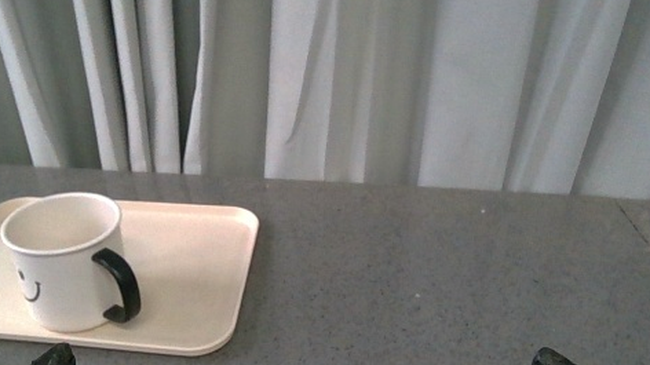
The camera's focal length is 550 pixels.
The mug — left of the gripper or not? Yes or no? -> Yes.
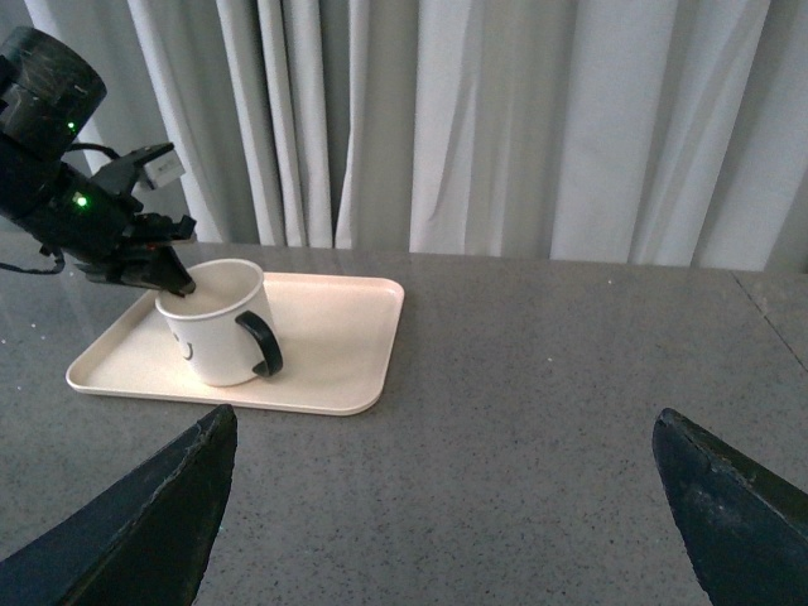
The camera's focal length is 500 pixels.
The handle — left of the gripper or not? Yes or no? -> Yes.
